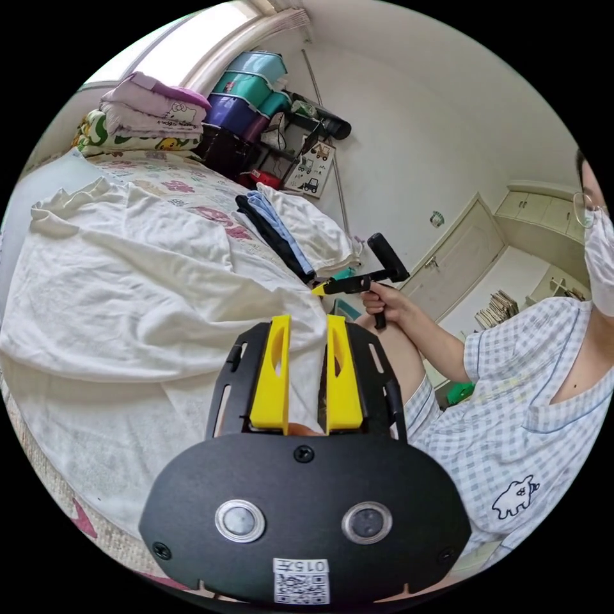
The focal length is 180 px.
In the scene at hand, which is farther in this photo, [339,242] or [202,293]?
[339,242]

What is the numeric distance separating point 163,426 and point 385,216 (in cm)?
362.3

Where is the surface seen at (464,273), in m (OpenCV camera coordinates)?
(3.379, -0.876, 2.977)

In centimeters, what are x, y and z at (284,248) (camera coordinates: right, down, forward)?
(-10.3, -28.5, 75.2)

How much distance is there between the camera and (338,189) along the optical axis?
2644 millimetres

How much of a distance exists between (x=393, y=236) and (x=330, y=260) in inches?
114.37

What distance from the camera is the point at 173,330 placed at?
9.16 inches

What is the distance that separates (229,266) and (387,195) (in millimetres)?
3300

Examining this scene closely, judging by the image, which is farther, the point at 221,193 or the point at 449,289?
the point at 449,289

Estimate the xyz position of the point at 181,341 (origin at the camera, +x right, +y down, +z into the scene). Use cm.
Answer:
(-19.9, 4.4, 24.0)

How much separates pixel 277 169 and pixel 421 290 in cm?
365.2

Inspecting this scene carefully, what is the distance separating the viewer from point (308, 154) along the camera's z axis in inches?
84.71

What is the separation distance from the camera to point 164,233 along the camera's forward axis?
0.37 metres

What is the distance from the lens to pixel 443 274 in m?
3.10

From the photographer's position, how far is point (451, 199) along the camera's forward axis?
7.624 ft

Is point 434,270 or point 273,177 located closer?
point 273,177

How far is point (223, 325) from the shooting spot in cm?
30.1

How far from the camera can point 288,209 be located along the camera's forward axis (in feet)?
2.51

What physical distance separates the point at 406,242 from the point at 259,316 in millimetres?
3559

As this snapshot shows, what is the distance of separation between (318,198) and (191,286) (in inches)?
125.20

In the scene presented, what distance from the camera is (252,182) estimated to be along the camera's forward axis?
2185mm

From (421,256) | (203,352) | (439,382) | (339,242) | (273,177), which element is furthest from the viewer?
(421,256)

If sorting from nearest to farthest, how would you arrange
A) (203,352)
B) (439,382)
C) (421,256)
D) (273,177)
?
(203,352) < (439,382) < (273,177) < (421,256)
